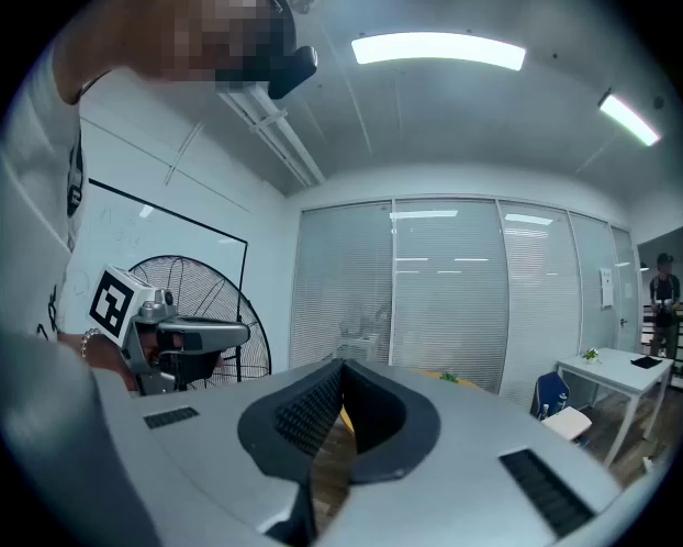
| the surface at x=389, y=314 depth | 1557 millimetres |
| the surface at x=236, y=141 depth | 1408 millimetres |
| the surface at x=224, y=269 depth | 1160 millimetres |
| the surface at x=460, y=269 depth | 1393 millimetres |
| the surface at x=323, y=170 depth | 2097 millimetres |
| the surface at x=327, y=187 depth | 2028 millimetres |
